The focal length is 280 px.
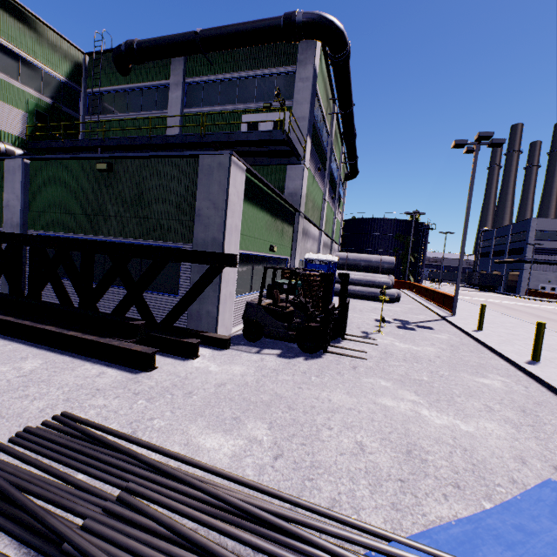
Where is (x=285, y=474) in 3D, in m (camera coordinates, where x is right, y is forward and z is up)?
(0.07, 3.20, -2.25)

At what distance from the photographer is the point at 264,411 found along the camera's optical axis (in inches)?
176

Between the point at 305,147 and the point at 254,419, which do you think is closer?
the point at 254,419

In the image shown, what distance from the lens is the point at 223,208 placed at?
7.43 m

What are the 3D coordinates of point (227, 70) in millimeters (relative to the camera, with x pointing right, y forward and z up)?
(-2945, 16109, 12007)

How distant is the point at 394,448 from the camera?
385 cm

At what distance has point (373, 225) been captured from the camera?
178ft

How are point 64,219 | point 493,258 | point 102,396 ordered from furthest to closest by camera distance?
point 493,258 → point 64,219 → point 102,396

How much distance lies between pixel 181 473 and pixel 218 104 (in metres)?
18.5

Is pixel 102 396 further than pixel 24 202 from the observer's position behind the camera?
No

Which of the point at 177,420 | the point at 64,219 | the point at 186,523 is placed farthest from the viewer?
the point at 64,219

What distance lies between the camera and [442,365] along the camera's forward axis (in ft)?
24.8

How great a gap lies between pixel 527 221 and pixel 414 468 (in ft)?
236

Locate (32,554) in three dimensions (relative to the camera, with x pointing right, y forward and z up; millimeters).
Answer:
(-1898, 2150, -2134)

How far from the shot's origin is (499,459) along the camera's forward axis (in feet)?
12.6

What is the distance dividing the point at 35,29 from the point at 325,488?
85.5 ft

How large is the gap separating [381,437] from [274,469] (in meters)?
1.76

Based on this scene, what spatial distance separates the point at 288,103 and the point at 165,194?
10600 mm

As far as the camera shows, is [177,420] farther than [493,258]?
No

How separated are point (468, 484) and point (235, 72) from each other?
1964 centimetres

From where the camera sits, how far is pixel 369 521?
2705 mm

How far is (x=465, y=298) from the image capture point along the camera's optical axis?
33.2 metres

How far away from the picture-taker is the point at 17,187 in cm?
977
